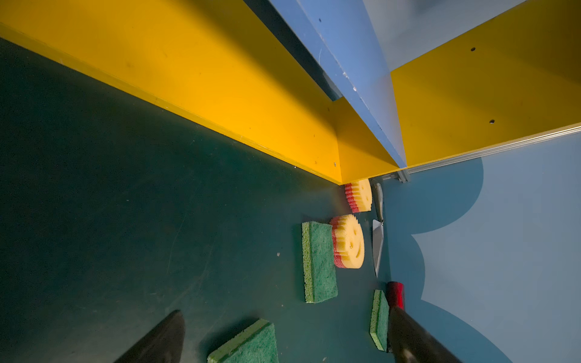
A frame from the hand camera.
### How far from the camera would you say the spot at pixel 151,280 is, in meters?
0.161 meters.

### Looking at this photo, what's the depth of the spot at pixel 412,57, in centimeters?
48.0 centimeters.

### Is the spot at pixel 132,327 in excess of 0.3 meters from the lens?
No.

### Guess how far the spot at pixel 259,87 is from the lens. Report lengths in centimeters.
28.7 centimeters.

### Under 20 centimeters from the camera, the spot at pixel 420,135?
No.

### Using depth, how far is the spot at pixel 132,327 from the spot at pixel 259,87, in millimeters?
283 millimeters.

